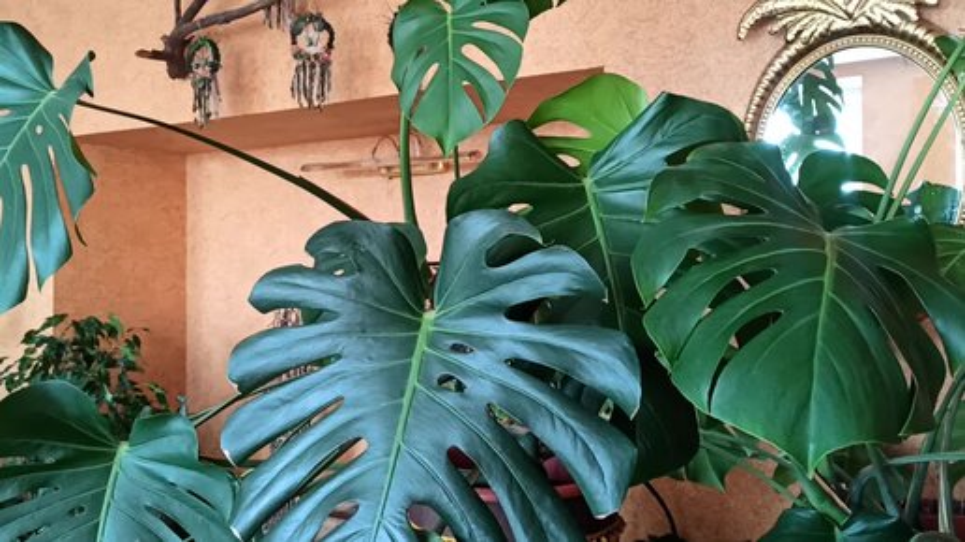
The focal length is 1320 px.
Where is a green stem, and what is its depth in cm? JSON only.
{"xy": [245, 157], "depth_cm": 171.6}
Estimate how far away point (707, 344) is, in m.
1.39
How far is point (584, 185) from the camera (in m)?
1.68
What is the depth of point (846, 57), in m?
2.53
